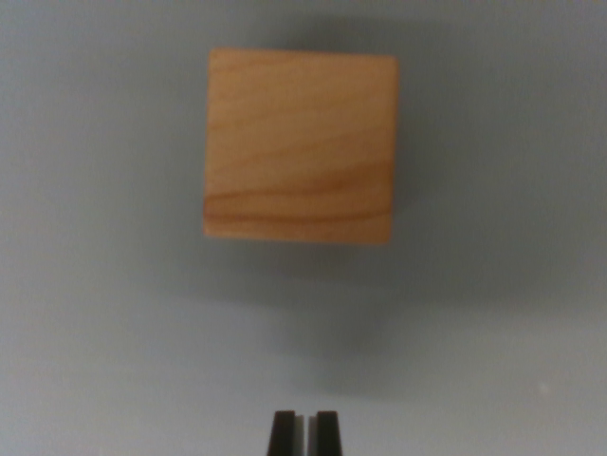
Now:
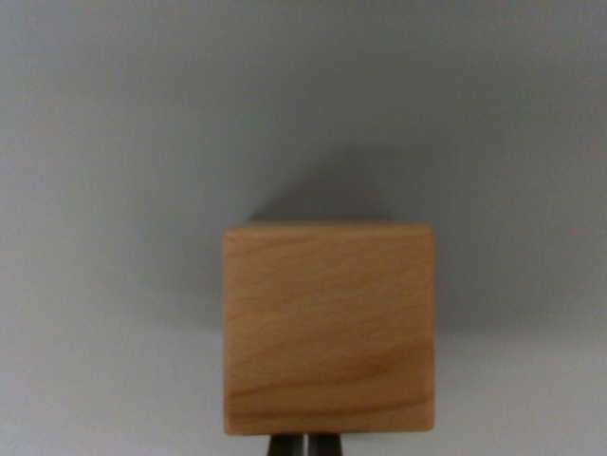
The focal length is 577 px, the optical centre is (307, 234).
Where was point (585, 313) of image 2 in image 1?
[540, 116]
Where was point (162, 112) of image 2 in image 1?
out of view
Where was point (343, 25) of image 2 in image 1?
out of view
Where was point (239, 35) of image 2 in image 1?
out of view
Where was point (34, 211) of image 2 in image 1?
[32, 19]
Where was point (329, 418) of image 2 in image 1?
moved
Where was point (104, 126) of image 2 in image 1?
out of view
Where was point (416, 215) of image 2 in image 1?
[385, 24]
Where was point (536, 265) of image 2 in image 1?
[494, 71]
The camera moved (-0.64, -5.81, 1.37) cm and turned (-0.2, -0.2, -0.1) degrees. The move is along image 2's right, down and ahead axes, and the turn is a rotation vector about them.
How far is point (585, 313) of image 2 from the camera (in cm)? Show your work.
Same point in image 1: (540, 116)
Lens distortion: small
Corrected for the turn = (540, 116) rotated by (0.2, 0.2, 0.1) degrees = (543, 114)
Disparity in y = 114 - 313 = -199 px
Pixels from centre = 114 - 234 = -120 px
Depth = (focal length * move down - pixels from centre * move ahead) / disparity = (577 * (-5.81) - (-120) * 1.37) / (-199) = (-3352.37 - (-164.4)) / (-199) = -3187.97 / (-199) = 16.0 cm
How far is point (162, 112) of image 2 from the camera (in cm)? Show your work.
Same point in image 1: out of view, so can't triangulate
Depth by eye: about 15.9 cm
